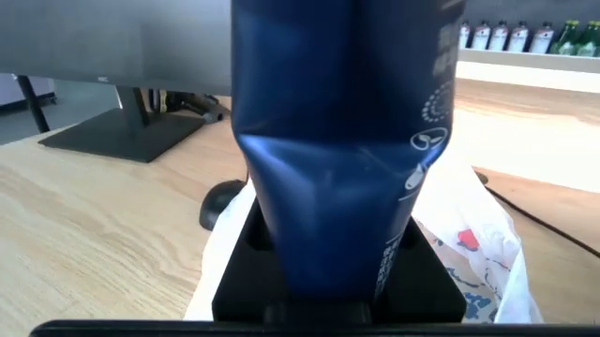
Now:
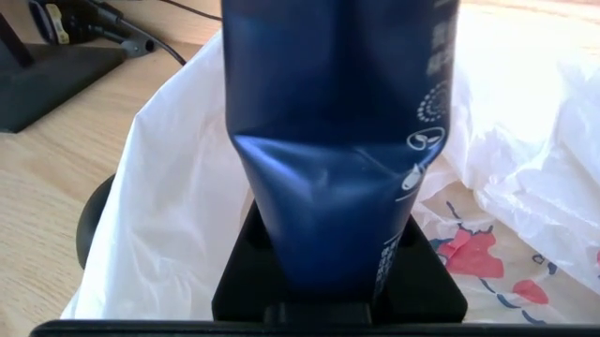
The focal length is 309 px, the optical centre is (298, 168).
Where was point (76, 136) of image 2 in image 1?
[183, 167]
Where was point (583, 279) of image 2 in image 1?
[446, 242]
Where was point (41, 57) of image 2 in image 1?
[153, 121]
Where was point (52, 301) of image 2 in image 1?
[188, 239]
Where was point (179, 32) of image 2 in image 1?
hidden
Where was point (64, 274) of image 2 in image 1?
[191, 229]
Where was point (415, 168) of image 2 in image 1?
on the gripper
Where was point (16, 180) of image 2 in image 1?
[155, 187]
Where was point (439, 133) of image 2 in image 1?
on the gripper
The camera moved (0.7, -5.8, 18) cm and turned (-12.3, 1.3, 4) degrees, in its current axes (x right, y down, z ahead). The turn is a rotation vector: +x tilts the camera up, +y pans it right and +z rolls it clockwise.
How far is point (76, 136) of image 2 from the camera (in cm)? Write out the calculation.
In image 1: (183, 167)
Lens distortion: small
Without the rotation = (183, 167) rotated by (12.3, -1.3, -4) degrees = (170, 108)
Shift in x = 170 - 76 = 94 px
Pixels from centre = 170 - 298 = -128 px
Depth = (focal length * move right - pixels from centre * move ahead) / shift = (309 * 0.7 - (-128) * 18) / 94 = (216.3 - (-2304)) / 94 = 2520.3 / 94 = 26.8 cm
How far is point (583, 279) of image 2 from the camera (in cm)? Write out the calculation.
In image 1: (446, 242)
Lens distortion: small
Without the rotation = (446, 242) rotated by (12.3, -1.3, -4) degrees = (436, 164)
Shift in x = 436 - 583 = -147 px
Pixels from centre = 436 - 298 = 138 px
Depth = (focal length * move right - pixels from centre * move ahead) / shift = (309 * 0.7 - 138 * 18) / (-147) = (216.3 - 2484) / (-147) = -2267.7 / (-147) = 15.4 cm
